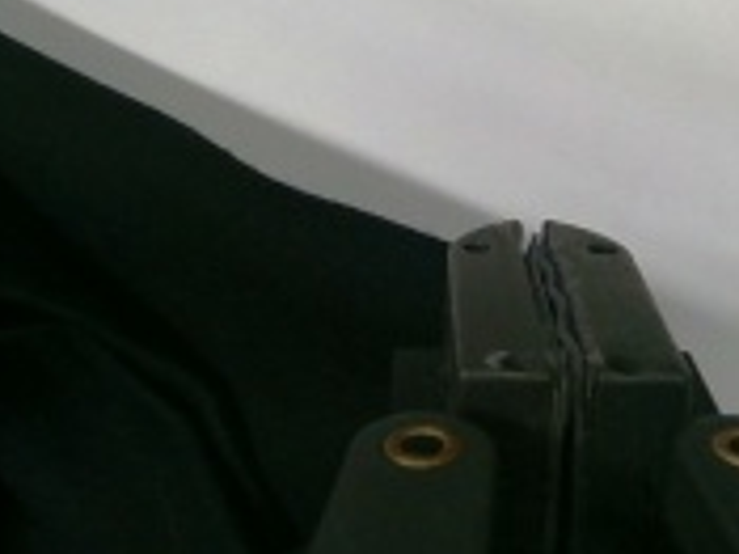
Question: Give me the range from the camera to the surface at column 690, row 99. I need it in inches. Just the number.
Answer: 8.2

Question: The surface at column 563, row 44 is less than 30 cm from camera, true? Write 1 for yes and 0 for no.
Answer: 1

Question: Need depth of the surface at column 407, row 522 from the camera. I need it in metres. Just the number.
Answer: 0.065

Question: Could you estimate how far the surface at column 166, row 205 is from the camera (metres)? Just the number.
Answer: 0.217

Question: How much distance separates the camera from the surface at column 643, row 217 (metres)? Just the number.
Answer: 0.201

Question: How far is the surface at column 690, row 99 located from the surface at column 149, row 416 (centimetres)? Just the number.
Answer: 14.1

